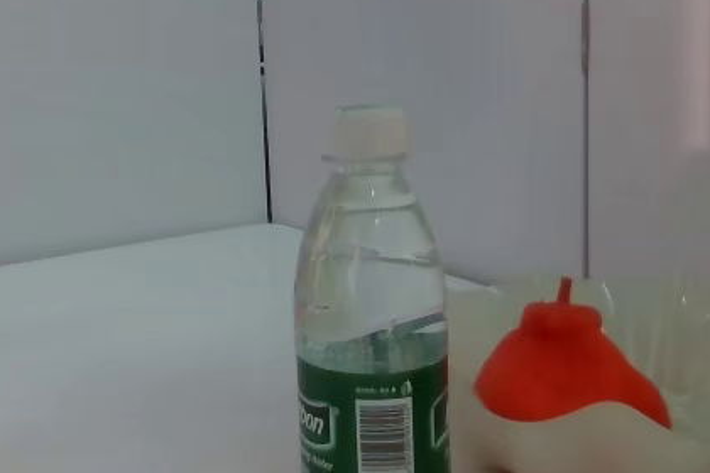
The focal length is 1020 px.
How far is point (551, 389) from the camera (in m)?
0.451
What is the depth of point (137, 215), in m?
0.975
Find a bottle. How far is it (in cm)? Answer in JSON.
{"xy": [371, 353], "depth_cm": 38.0}
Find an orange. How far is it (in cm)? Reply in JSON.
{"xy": [565, 364], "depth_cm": 45.8}
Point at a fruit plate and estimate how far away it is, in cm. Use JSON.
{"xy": [699, 458], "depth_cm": 37.9}
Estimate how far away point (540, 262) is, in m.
0.747
